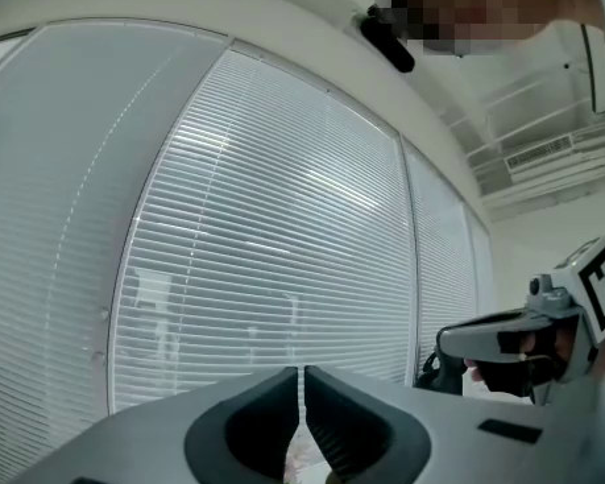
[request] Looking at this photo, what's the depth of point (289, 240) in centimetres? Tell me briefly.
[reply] About 59.4 cm.
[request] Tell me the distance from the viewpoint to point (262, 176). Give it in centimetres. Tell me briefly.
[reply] The depth is 61.2 cm.
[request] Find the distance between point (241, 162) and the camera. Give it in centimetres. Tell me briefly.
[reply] The depth is 58.9 cm.
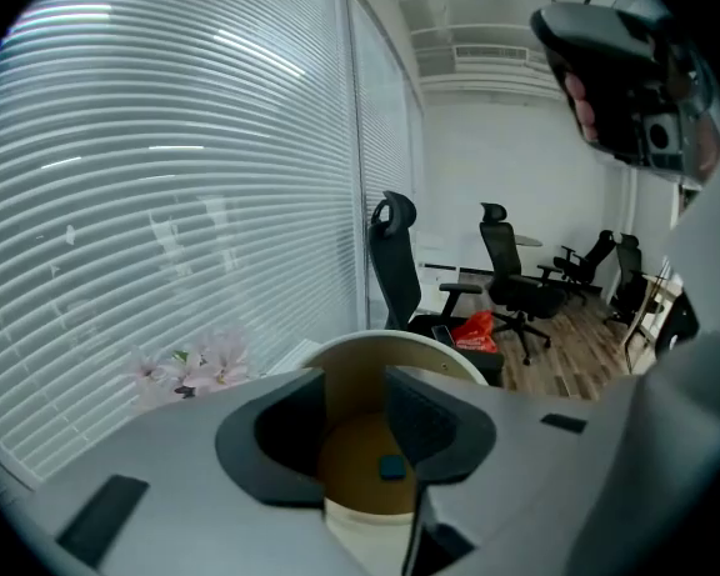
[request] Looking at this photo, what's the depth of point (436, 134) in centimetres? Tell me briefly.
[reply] About 221.4 cm.
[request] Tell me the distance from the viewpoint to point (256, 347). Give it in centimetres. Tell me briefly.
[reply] The depth is 37.6 cm.
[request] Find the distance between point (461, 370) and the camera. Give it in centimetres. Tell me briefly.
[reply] The depth is 16.2 cm.
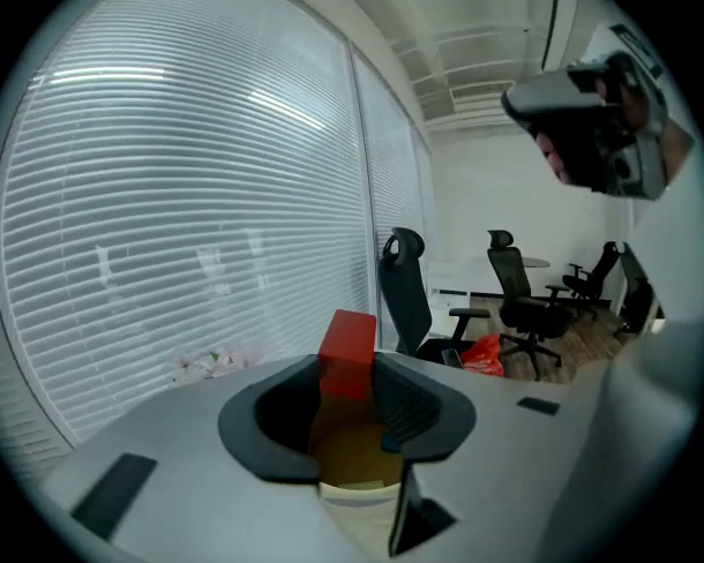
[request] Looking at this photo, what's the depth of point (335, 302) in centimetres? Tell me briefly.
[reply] About 62.3 cm.
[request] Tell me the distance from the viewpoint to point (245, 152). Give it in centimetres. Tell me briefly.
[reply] The depth is 30.4 cm.
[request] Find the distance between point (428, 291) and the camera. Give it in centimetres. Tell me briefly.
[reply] The depth is 156.0 cm.
